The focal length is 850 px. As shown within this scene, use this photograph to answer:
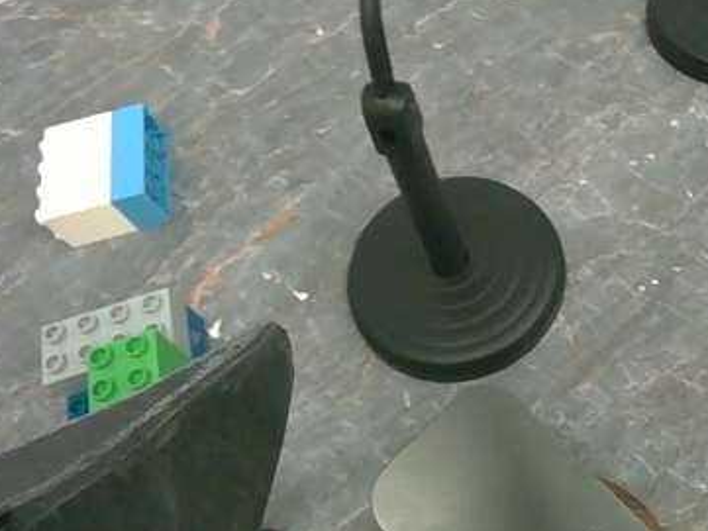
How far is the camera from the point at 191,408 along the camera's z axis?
0.382 ft

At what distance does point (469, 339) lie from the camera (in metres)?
0.410

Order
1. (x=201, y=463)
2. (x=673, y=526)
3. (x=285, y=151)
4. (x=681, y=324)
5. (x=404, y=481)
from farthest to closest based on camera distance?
1. (x=285, y=151)
2. (x=681, y=324)
3. (x=673, y=526)
4. (x=404, y=481)
5. (x=201, y=463)

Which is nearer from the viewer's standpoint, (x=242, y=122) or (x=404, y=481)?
(x=404, y=481)

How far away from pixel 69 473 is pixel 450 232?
1.029 feet

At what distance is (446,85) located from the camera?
0.506 meters

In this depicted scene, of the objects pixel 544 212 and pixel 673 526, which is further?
pixel 544 212

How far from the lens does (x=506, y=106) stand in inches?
19.11

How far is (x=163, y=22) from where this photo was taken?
0.596m

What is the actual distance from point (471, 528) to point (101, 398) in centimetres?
18.3

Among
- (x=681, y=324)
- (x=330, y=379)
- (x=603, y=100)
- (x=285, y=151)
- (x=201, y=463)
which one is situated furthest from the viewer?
(x=285, y=151)

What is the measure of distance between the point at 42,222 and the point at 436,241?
8.88 inches

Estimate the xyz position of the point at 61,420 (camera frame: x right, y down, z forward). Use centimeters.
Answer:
(-14.2, 7.8, 47.2)

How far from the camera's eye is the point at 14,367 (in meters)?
0.497

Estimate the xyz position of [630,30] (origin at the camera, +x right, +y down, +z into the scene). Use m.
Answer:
(0.166, -0.143, 0.487)

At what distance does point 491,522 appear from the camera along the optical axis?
0.993 feet

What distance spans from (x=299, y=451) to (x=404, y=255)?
10.8 cm

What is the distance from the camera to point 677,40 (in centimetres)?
45.5

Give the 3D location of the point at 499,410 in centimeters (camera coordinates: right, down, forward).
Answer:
(5.5, 5.4, 31.5)

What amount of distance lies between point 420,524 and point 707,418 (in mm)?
153

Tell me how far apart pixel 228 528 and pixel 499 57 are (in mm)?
423

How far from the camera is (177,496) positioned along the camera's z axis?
4.43 inches

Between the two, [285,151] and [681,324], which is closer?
[681,324]
